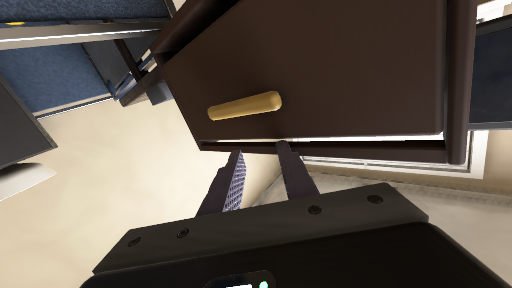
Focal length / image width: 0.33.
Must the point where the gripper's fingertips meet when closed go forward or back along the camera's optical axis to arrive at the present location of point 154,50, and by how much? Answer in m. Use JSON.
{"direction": "forward", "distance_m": 0.061}

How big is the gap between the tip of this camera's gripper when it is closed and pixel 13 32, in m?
0.545

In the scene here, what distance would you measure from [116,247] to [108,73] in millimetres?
1650

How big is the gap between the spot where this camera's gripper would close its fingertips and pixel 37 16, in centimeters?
58.3

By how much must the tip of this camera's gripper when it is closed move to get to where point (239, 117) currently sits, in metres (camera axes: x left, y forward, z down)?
(0.024, 0.019, -0.042)

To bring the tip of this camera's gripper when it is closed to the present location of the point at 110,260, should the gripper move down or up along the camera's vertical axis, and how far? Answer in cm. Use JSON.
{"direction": "down", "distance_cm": 3.0}

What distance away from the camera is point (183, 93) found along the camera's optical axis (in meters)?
0.255

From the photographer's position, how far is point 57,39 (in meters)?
0.394

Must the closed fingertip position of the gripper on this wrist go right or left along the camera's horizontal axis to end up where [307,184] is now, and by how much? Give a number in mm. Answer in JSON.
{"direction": "right", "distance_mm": 23}

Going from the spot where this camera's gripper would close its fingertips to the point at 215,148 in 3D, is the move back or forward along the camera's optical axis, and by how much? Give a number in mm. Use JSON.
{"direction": "forward", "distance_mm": 90}

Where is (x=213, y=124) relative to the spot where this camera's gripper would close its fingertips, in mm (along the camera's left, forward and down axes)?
(63, 60, -39)

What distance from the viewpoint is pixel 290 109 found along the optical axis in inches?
6.19

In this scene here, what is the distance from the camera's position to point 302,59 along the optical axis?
13.1cm

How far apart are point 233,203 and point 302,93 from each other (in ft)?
0.320

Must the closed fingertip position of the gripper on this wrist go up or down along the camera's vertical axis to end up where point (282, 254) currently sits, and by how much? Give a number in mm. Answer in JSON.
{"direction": "down", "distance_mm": 19}

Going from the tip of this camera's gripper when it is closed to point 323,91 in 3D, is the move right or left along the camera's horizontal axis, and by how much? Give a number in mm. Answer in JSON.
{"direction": "right", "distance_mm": 45}

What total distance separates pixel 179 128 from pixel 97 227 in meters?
1.126

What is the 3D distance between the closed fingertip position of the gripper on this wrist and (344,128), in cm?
8.3

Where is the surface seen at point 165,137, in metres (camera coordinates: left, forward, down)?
(0.966, 1.927, -0.069)

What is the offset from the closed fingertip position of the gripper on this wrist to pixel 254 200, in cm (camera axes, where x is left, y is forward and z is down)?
(2.9, 271.3, 89.5)
